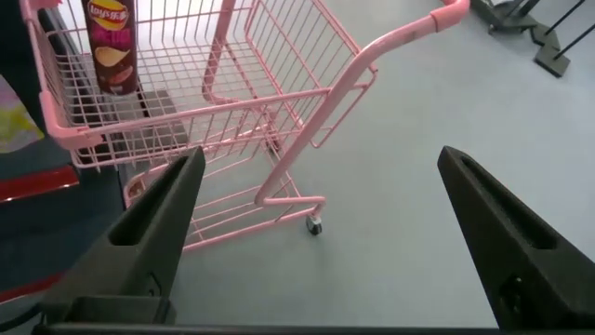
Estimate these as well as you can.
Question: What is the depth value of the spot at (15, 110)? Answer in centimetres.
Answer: Looks like 51.0 cm.

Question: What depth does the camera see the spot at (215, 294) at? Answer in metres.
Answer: 0.975 m, roughly.

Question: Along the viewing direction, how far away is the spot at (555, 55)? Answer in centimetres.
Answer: Estimated at 233.6 cm.

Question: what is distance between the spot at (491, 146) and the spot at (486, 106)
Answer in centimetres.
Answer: 31.7 cm

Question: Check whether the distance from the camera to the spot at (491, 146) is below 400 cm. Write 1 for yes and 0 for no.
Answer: 1

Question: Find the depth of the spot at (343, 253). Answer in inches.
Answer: It's about 45.1 in away.

